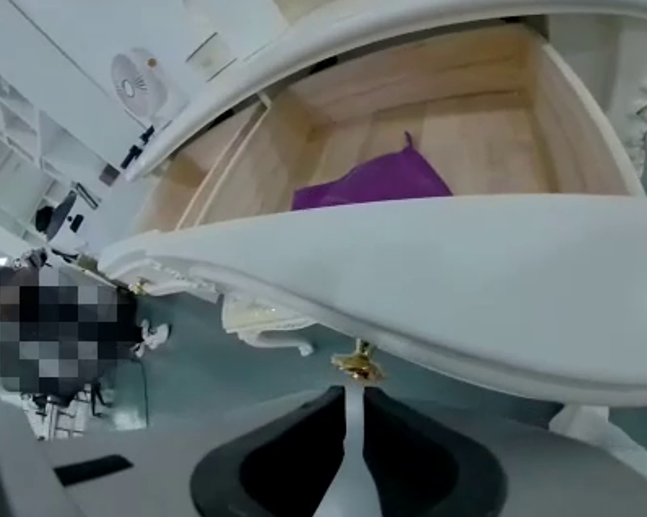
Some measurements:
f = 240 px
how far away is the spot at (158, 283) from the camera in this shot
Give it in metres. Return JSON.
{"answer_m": 0.359}
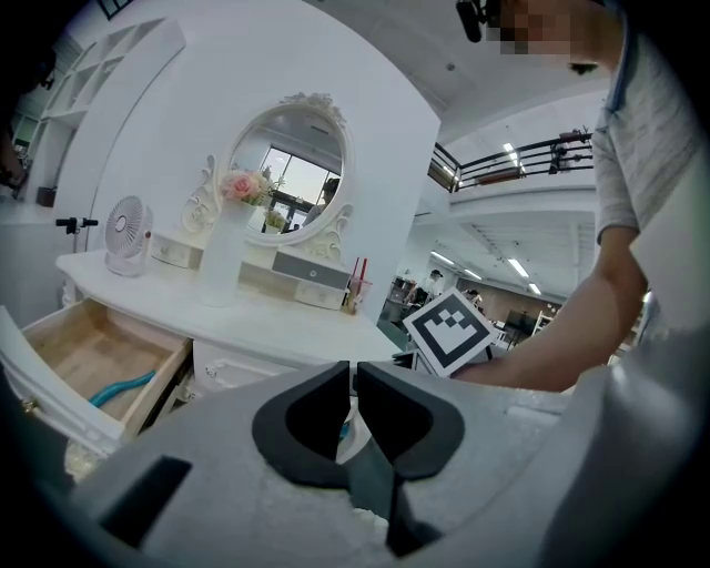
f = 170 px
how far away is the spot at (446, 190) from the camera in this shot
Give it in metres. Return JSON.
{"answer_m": 2.774}
